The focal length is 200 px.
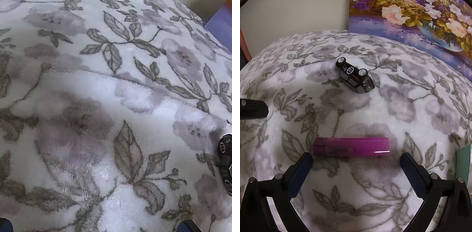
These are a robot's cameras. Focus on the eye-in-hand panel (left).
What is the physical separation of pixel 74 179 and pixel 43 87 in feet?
0.27

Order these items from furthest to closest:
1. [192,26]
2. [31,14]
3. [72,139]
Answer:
[192,26] → [31,14] → [72,139]

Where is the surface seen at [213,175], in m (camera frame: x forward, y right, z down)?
(0.185, 0.106, 0.057)

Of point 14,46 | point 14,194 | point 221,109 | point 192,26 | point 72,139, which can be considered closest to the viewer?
point 14,194

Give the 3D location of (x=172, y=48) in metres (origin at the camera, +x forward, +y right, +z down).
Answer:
(0.255, 0.079, -0.097)

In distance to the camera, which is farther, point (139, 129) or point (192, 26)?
point (192, 26)

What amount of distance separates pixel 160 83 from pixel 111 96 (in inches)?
2.56

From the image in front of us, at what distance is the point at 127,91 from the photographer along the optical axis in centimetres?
17.7

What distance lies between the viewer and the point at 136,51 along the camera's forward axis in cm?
22.2

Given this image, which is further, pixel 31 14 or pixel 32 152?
pixel 31 14

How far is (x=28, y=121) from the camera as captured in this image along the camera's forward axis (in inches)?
5.60

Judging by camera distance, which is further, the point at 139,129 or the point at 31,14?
the point at 31,14

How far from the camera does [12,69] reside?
15.7 cm

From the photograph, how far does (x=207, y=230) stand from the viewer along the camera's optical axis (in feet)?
0.51

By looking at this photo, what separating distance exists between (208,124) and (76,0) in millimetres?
230

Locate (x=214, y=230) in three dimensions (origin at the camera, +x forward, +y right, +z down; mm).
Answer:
(158, 105, 109)

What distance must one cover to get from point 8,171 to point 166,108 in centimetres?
14.9

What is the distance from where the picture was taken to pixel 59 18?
0.686 feet

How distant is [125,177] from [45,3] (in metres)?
0.23

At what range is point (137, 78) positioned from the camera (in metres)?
0.20

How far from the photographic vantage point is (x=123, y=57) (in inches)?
8.26

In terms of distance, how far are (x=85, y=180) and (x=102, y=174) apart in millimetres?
14

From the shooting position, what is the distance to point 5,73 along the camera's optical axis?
0.503 ft
